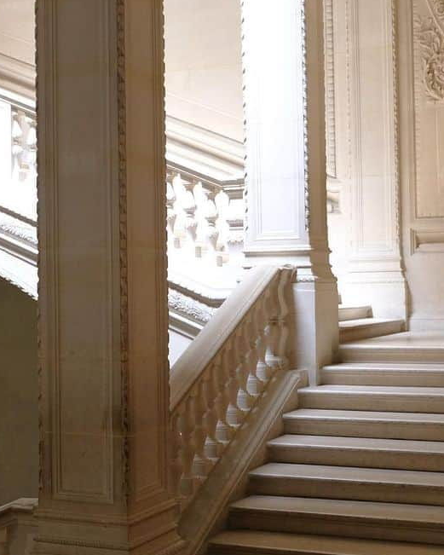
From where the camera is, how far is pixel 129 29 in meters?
5.44

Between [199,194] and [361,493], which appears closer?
[361,493]

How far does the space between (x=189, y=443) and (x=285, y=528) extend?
668 millimetres

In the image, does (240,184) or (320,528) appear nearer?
(320,528)

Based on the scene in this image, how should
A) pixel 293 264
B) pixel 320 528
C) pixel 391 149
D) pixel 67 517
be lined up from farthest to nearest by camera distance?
pixel 391 149 > pixel 293 264 > pixel 320 528 > pixel 67 517

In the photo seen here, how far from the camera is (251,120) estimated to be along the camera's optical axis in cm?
845

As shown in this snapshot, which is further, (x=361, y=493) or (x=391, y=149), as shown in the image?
(x=391, y=149)

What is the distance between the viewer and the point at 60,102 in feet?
17.9

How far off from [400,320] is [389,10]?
9.76 ft

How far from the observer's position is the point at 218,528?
6673 millimetres

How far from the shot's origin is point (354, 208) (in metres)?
11.7

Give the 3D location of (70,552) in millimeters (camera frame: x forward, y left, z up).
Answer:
(5410, 667, -1196)

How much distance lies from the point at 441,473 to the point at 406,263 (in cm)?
479

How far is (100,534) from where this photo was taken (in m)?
5.39

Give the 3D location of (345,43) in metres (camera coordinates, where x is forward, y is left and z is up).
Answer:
(12.04, -1.24, 2.34)

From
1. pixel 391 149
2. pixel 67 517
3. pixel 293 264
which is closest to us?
pixel 67 517

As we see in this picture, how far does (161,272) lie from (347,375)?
2.78m

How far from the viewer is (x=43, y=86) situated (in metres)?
5.50

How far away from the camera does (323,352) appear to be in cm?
842

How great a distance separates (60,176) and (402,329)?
630 centimetres

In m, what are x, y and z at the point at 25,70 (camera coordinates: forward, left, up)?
(13.84, 2.29, 2.40)

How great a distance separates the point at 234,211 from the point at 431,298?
3.14m

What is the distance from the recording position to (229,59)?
1299 cm
